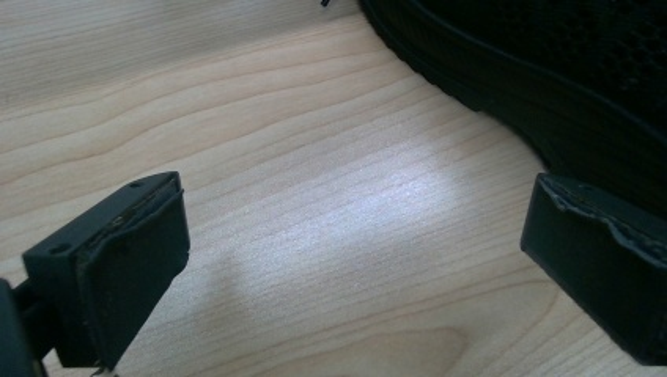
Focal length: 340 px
1. Depth to the point at (24, 109), please.
About 139 mm.
2. what's the gap in depth from the point at (571, 269) to the point at (323, 47)
Looks like 90 mm.
3. Now find how far the point at (268, 274) is from the point at (24, 109).
Somewhere around 123 mm.
4. Identify whichever of the point at (532, 164) and the point at (268, 274) lies farther from the camera.
The point at (532, 164) is more distant.
5. How far into the scene is the point at (609, 52), counting from the camera?
It's 101 mm away.
6. Find the distance between the point at (609, 52) and the point at (323, 47).
I get 111 mm.
7. So how far away from us is the point at (74, 239) in this picture?
Somewhere near 58 mm.
